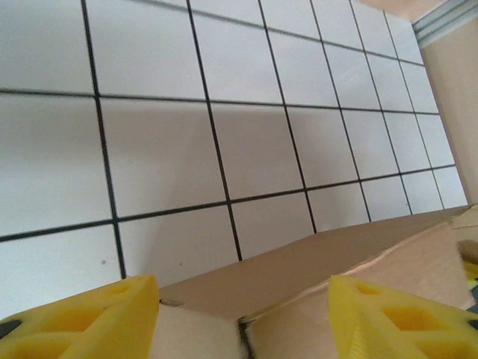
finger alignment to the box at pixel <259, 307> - 7 millimeters right / 17 millimeters down
